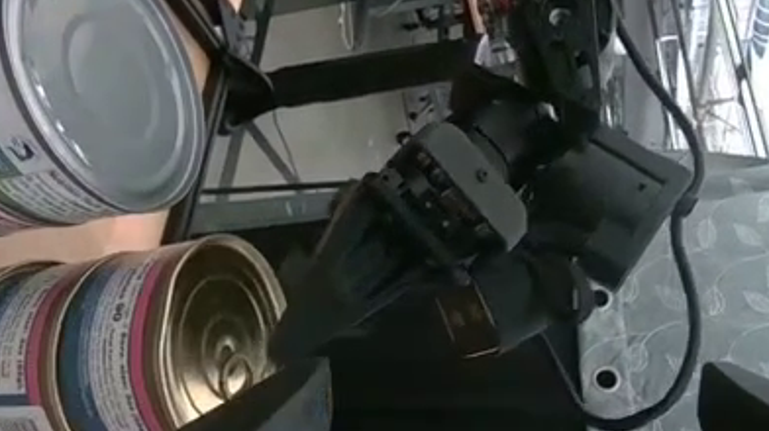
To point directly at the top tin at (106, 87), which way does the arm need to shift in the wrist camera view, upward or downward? Up.
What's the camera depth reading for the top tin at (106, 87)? About 193 mm.
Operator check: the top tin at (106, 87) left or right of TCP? Left.
